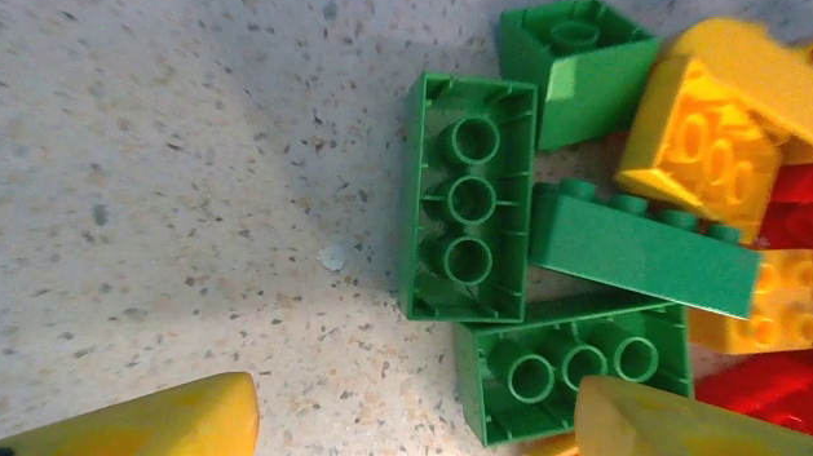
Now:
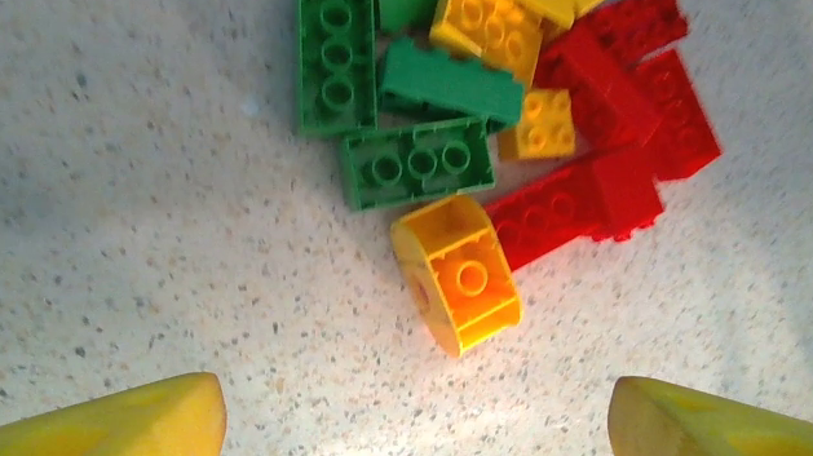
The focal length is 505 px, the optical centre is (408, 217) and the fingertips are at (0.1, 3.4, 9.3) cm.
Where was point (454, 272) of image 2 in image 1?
out of view
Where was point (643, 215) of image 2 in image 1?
out of view
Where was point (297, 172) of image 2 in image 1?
[393, 352]
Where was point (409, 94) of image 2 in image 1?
[579, 273]
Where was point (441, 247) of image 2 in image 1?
out of view
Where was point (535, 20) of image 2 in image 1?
[776, 136]
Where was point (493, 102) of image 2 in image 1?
[707, 283]
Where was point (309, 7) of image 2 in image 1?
[435, 117]
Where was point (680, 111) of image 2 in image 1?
out of view
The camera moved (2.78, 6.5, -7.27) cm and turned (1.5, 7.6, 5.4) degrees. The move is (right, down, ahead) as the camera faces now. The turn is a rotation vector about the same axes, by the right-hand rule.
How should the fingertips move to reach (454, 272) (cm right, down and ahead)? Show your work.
In image 1: out of view, so can't triangulate
Depth ≈ 19.8 cm
Right of the camera = (x - centre x) * depth / focal length = (454 - 408) * 19.8 / 505 = 1.8 cm
Down from the camera = (y - centre y) * depth / focal length = (272 - 217) * 19.8 / 505 = 2.2 cm
Offset = (right, down, depth) - fingertips = (1.8, 2.2, 19.8) - (0.1, 3.4, 9.3) = (1.7, -1.2, 10.5) cm
Between the fingers? no
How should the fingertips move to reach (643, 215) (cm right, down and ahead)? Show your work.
In image 1: out of view, so can't triangulate
Depth ≈ 23.8 cm
Right of the camera = (x - centre x) * depth / focal length = (643 - 408) * 23.8 / 505 = 11.1 cm
Down from the camera = (y - centre y) * depth / focal length = (215 - 217) * 23.8 / 505 = -0.1 cm
Offset = (right, down, depth) - fingertips = (11.1, -0.1, 23.8) - (0.1, 3.4, 9.3) = (11.0, -3.5, 14.5) cm
Between the fingers? no
